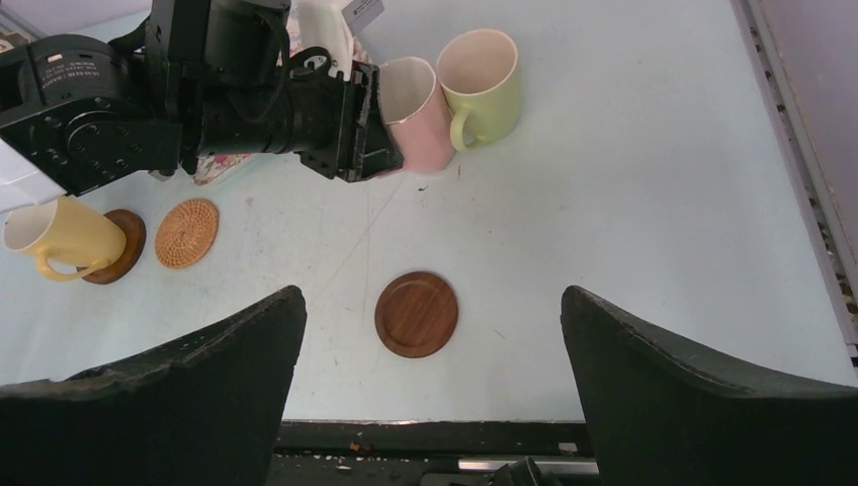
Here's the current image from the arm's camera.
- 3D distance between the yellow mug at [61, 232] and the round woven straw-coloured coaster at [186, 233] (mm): 130
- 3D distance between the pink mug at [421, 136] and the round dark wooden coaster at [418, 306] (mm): 172
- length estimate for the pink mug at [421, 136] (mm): 118
